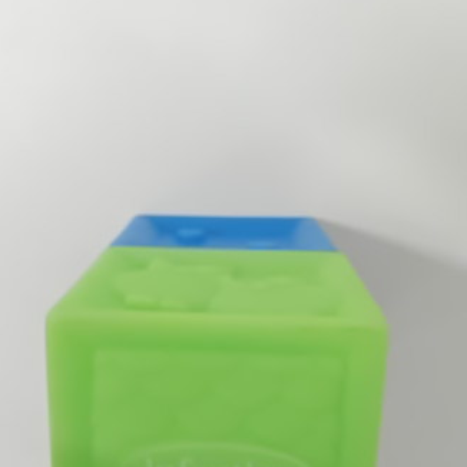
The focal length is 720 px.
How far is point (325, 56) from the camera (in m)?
0.201
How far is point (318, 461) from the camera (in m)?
0.119
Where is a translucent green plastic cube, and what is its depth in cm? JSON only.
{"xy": [215, 376], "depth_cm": 11.4}
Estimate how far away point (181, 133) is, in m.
0.206
